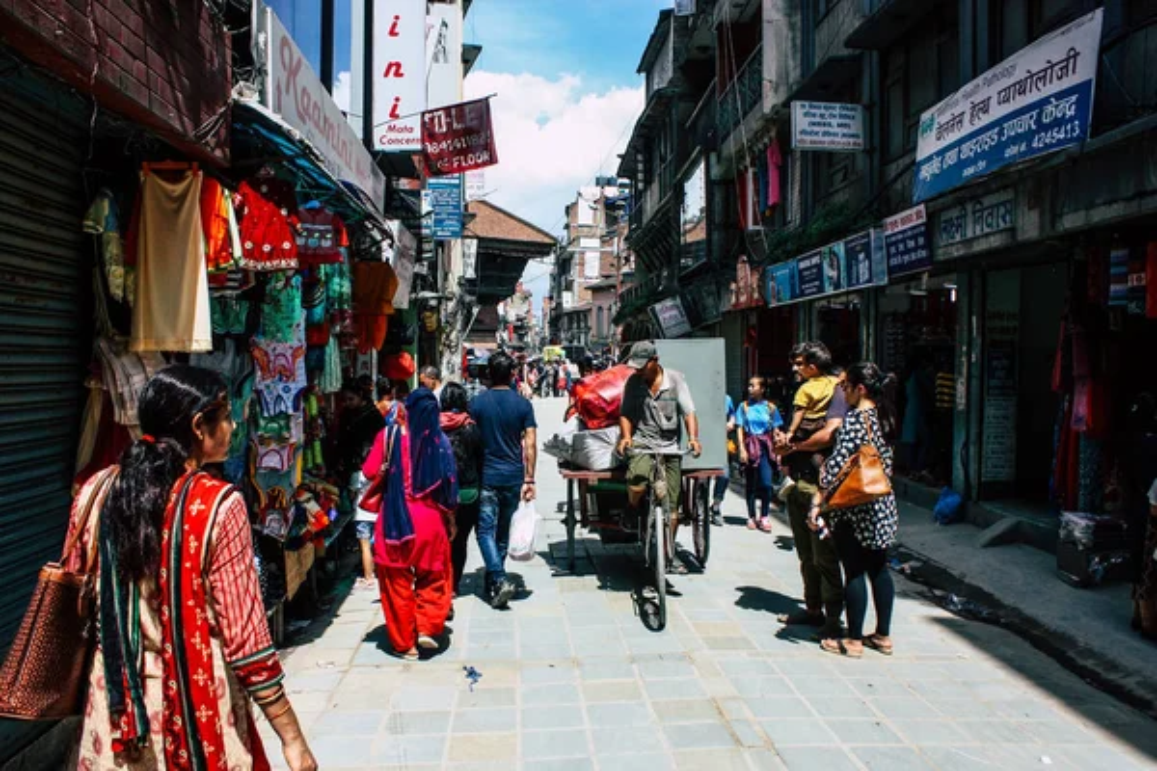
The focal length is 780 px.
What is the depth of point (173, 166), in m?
4.277
